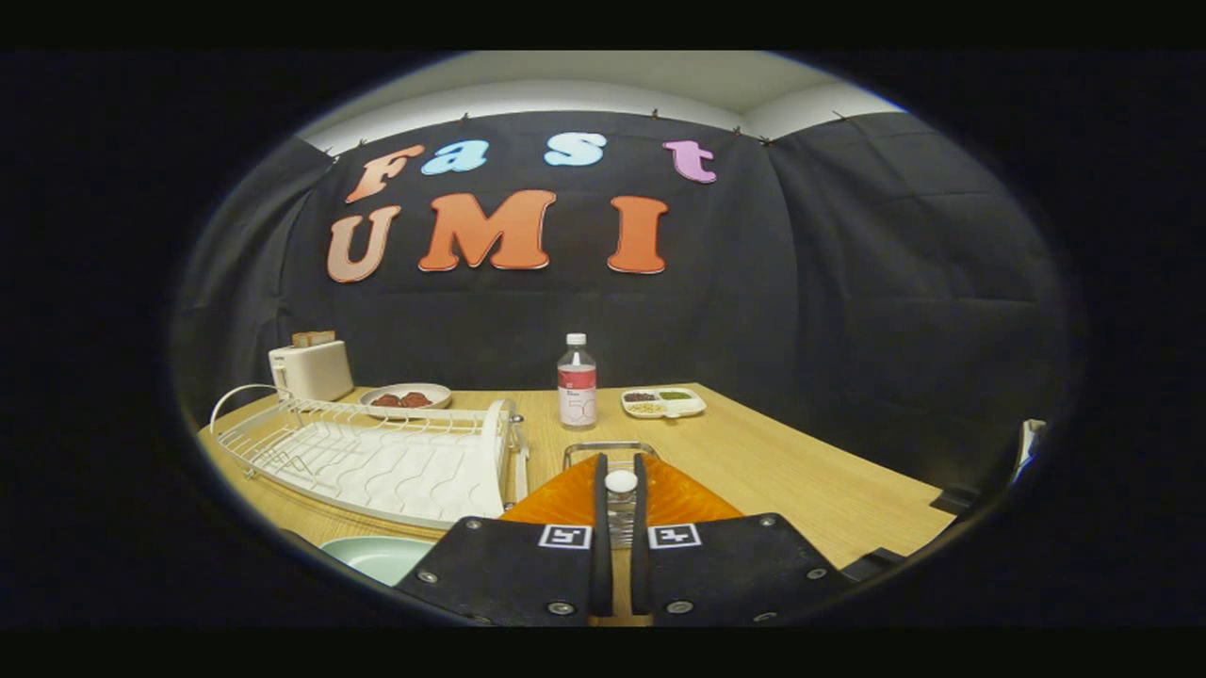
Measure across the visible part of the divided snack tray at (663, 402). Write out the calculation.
True size ≈ 16.7 cm
Opposite edges: (622, 404), (704, 401)
Size in pixels = √((704 - 622)² + (404 - 401)²) = 82 px
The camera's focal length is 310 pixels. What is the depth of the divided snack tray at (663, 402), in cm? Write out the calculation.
Distance = focal length × true size / size in pixels = 310 × 16.7 / 82 = 63.1 cm
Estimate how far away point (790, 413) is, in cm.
87.8
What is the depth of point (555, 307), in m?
0.748
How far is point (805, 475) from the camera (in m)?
0.296
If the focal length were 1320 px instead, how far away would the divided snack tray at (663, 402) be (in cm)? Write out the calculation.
Distance = focal length × true size / size in pixels = 1320 × 16.7 / 82 = 268.8 cm
